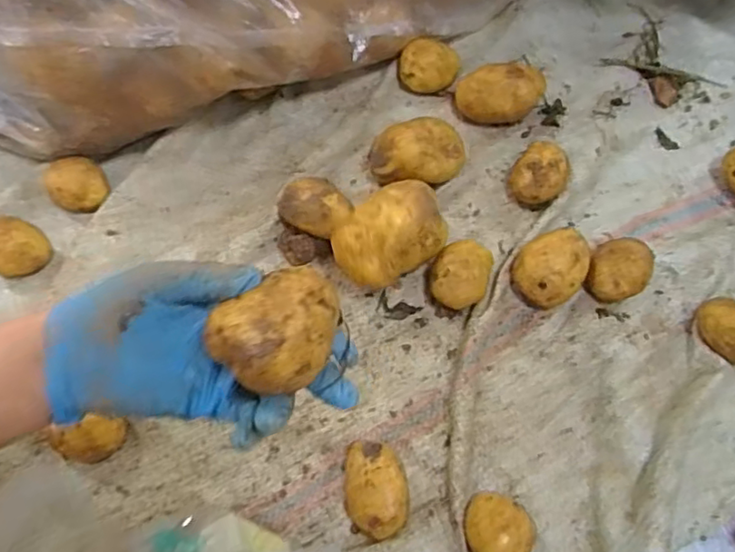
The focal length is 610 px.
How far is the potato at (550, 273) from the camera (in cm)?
52.0
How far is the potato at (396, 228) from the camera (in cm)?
51.8
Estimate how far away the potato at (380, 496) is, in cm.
45.2
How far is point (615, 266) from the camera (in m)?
0.502
